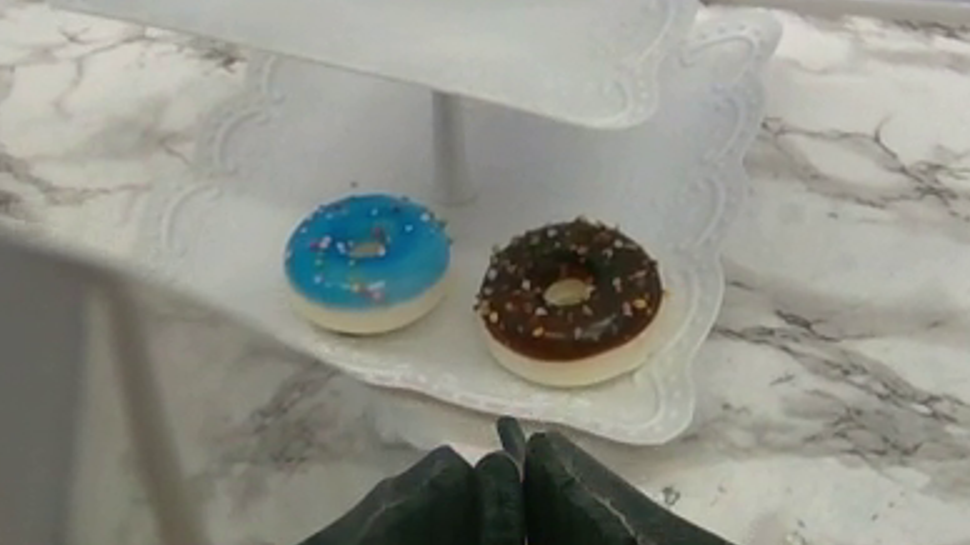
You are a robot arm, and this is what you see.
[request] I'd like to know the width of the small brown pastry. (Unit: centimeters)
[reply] 6.8
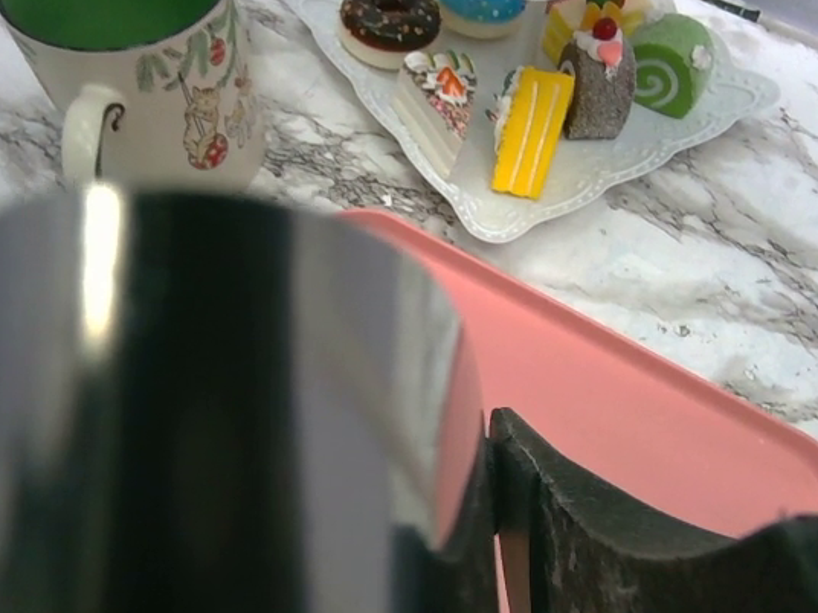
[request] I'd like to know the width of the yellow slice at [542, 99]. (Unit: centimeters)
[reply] 3.1
